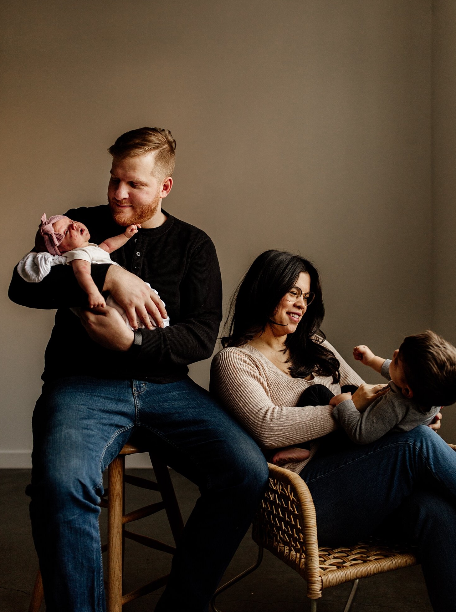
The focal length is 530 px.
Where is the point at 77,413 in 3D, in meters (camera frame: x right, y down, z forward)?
(-0.40, 0.28, 1.41)

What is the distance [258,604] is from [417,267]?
2185 mm

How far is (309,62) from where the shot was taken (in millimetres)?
3387

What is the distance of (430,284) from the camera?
3.28 metres

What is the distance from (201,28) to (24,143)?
4.57 ft

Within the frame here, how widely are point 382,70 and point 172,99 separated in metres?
1.34

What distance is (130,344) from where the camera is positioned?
150 cm

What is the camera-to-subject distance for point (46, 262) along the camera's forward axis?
1541 mm

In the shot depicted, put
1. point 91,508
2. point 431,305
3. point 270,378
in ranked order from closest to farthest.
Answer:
point 91,508 < point 270,378 < point 431,305

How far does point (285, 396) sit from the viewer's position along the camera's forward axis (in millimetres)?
1666

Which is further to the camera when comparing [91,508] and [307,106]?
[307,106]

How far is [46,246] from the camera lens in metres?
1.62

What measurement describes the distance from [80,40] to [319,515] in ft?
11.1

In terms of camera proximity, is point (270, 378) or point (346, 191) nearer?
point (270, 378)

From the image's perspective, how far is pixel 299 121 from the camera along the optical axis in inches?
134

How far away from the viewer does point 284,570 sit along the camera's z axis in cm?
218

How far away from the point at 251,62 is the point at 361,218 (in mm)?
1231

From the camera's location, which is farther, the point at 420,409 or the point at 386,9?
the point at 386,9

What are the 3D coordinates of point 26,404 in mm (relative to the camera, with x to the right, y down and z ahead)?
(-1370, 670, 3623)

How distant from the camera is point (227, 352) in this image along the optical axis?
166cm

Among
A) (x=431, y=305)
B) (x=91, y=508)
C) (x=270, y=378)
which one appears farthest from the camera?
(x=431, y=305)

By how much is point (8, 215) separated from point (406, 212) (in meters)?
2.61

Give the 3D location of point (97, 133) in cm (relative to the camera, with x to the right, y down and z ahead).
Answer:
(-87, -115, 356)
